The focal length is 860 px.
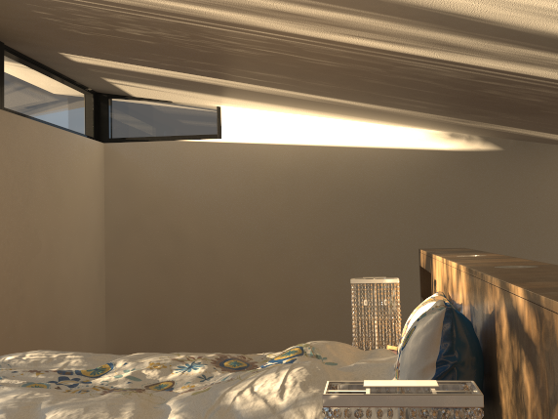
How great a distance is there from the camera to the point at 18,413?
2.52 m

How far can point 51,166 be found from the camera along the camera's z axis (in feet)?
21.9

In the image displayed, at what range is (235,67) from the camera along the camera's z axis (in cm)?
577

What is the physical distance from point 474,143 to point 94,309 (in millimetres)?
3683

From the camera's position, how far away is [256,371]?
2655 mm

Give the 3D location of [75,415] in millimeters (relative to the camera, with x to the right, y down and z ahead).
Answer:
(-573, 577, 2446)

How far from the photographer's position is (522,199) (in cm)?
762

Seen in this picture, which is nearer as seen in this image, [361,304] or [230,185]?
[361,304]

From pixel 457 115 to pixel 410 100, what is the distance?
2.08 ft

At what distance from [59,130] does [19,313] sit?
5.22 ft

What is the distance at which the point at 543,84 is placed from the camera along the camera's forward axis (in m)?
5.00

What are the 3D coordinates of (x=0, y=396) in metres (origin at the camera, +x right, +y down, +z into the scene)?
(-0.89, 0.60, 2.78)

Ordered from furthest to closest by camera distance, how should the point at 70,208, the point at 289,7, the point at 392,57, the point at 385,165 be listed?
1. the point at 385,165
2. the point at 70,208
3. the point at 392,57
4. the point at 289,7

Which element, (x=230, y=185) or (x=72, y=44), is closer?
(x=72, y=44)

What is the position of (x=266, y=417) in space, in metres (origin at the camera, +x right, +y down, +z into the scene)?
(-0.03, 0.54, 2.28)

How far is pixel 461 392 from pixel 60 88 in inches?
250

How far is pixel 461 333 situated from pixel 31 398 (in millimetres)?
1324

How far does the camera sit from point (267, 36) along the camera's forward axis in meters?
4.65

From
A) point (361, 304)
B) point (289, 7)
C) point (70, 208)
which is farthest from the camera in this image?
point (70, 208)

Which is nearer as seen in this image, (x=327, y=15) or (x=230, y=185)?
(x=327, y=15)

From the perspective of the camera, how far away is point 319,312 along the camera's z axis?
7.78 metres

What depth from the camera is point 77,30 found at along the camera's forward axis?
5176mm

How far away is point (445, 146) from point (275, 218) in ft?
5.42
